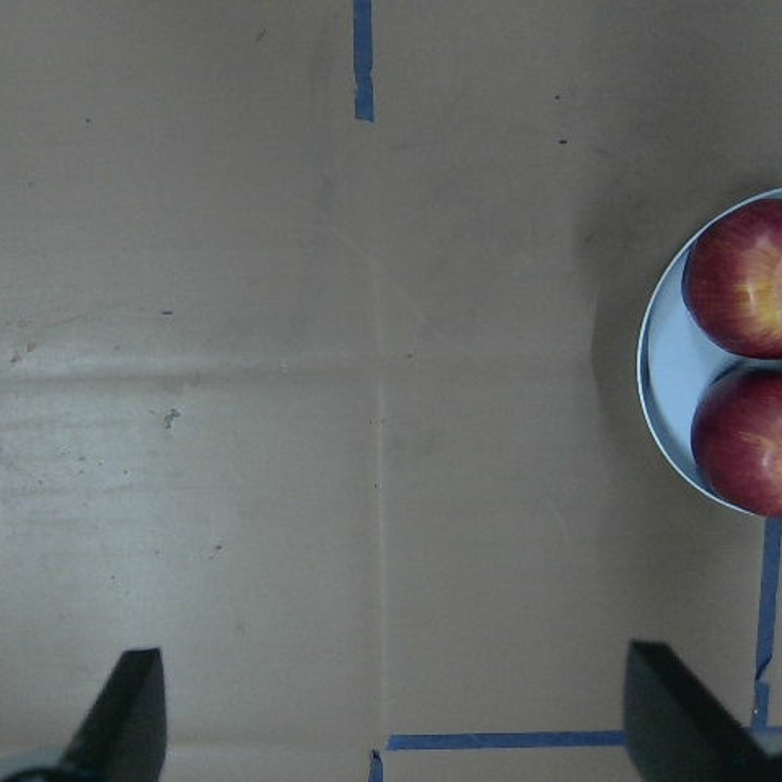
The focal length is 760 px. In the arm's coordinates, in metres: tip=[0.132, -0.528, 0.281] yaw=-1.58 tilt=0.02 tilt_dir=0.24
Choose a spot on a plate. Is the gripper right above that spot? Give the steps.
Plate: pixel (680, 362)
Spot straight below the gripper: (361, 454)
Gap right in the image ≈ 0.176 m
Gap up in the image ≈ 0.050 m
Image right, in the arm's axes = (cos(yaw), sin(yaw)) = (cos(-1.58), sin(-1.58)) = (-0.009, -1.000)
Image up, in the arm's axes = (-sin(yaw), cos(yaw)) = (1.000, -0.009)
Move = gap right * image right + gap up * image up = 0.176 * (-0.009, -1.000) + 0.050 * (1.000, -0.009) = (0.048, -0.176) m
Target = tip + move = (0.132, -0.528) + (0.048, -0.176) = (0.180, -0.704) m
Distance to move = sqrt(0.048^2 + (-0.176)^2) = 0.182 m
Lined up (within 0.02 m)? 0.182 >= 0.02, so no
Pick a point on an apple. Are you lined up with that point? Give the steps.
Apple: pixel (766, 284)
Spot straight below the gripper: (361, 454)
Gap right in the image ≈ 0.188 m
Gap up in the image ≈ 0.088 m
Image right, in the arm's axes = (cos(yaw), sin(yaw)) = (cos(-1.58), sin(-1.58)) = (-0.009, -1.000)
Image up, in the arm's axes = (-sin(yaw), cos(yaw)) = (1.000, -0.009)
Move = gap right * image right + gap up * image up = 0.188 * (-0.009, -1.000) + 0.088 * (1.000, -0.009) = (0.086, -0.189) m
Target = tip + move = (0.132, -0.528) + (0.086, -0.189) = (0.218, -0.717) m
Distance to move = sqrt(0.086^2 + (-0.189)^2) = 0.208 m
Lined up (within 0.02 m)? 0.208 >= 0.02, so no
